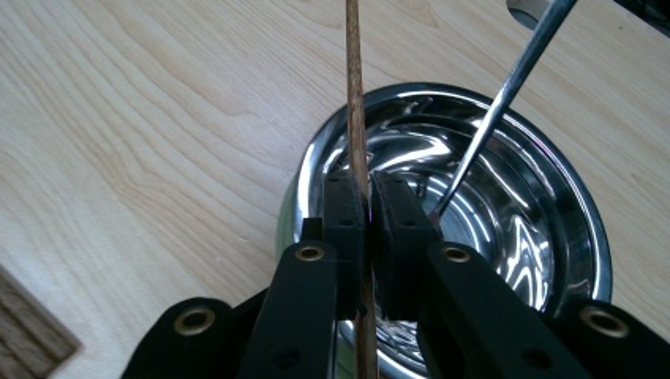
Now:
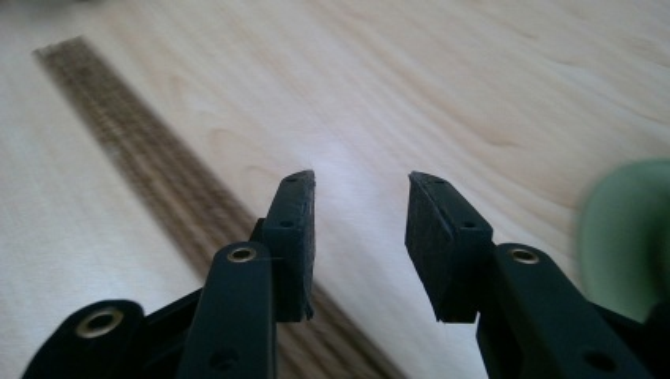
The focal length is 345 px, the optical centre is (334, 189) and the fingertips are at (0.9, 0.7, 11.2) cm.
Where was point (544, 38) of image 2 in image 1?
[316, 2]
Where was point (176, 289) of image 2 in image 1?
out of view
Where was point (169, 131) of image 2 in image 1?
out of view
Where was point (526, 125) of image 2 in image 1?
[269, 92]
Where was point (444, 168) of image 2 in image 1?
[169, 141]
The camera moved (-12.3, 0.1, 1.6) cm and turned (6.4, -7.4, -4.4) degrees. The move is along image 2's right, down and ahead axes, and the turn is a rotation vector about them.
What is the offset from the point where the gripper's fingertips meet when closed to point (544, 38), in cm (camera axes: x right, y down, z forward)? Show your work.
Same point in image 1: (316, 2)
Lens distortion: small
Corrected for the turn = (316, 2) rotated by (-6.4, 7.4, 4.4) degrees = (373, 49)
Shift in x = 373 - 544 = -171 px
Pixels from centre = 373 - 334 = 39 px
Depth = (focal length * move right - pixels from centre * move ahead) / shift = (345 * (-12.3) - 39 * 1.6) / (-171) = (-4243.5 - 62.4) / (-171) = -4305.9 / (-171) = 25.2 cm
Right of the camera: about 15.6 cm
Down from the camera: about -11.1 cm
Offset = (right, down, depth) - fingertips = (15.6, -11.1, 25.2) - (0.9, 0.7, 11.2) = (14.7, -11.8, 14.0) cm
Would closing now pinch that exact spot? no
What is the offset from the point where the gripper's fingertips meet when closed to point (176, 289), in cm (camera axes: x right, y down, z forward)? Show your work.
Same point in image 1: out of view, so can't triangulate
Depth: about 14.0 cm
Right of the camera = (x - centre x) * depth / focal length = (176 - 334) * 14.0 / 345 = -6.4 cm
Down from the camera = (y - centre y) * depth / focal length = (289 - 189) * 14.0 / 345 = 4.1 cm
Offset = (right, down, depth) - fingertips = (-6.4, 4.1, 14.0) - (0.9, 0.7, 11.2) = (-7.3, 3.4, 2.8) cm
Would closing now pinch that exact spot? no
